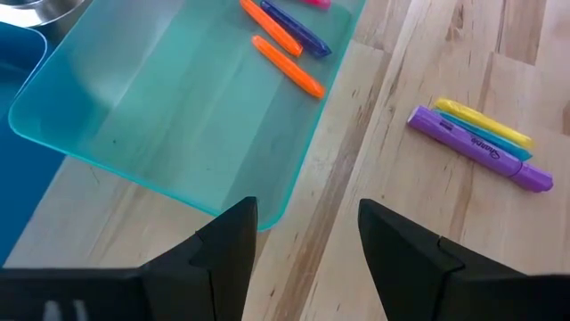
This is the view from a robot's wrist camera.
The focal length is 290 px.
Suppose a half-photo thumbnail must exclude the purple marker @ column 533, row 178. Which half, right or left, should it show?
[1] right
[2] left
2
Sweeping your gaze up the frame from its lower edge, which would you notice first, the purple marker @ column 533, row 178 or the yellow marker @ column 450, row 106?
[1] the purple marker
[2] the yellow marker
1
